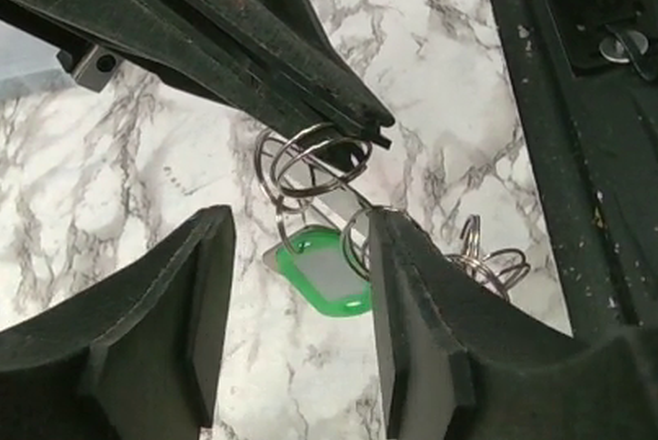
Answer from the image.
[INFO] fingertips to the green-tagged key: 0.02 m
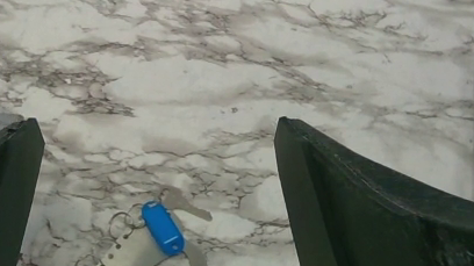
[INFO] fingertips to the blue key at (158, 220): 0.25 m
